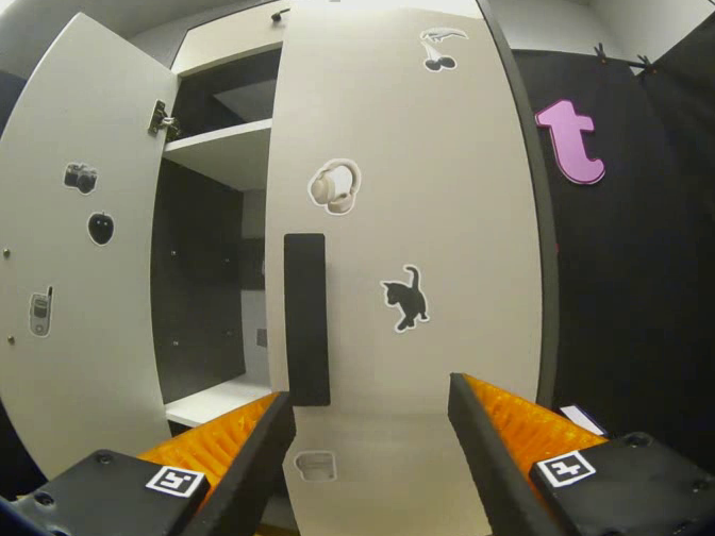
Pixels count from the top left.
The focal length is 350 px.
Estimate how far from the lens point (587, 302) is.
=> 72.6cm
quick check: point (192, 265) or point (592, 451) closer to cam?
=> Point (592, 451)
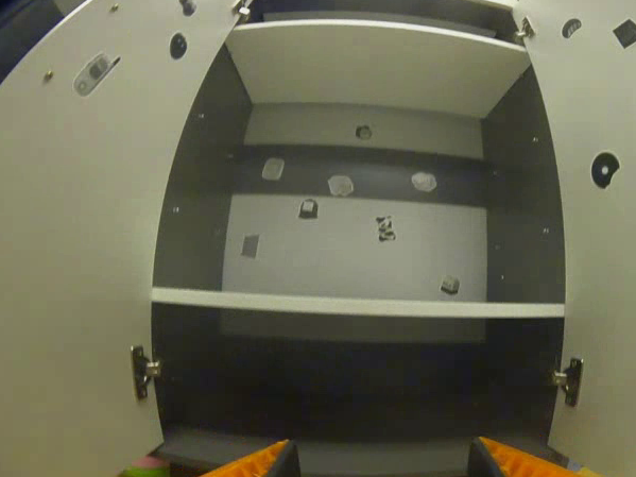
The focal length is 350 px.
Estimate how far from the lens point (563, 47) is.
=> 29.2cm
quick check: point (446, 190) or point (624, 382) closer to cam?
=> Point (624, 382)
